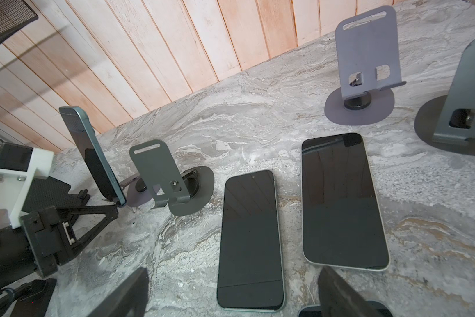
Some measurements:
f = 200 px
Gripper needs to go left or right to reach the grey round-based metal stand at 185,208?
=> left
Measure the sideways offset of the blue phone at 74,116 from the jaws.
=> 199 mm to the left
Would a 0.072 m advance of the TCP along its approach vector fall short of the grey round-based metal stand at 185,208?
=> yes
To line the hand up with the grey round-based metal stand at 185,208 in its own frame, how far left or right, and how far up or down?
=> 68 mm to the left, 99 mm down
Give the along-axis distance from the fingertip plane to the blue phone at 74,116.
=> 191 mm
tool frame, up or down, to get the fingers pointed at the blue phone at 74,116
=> up
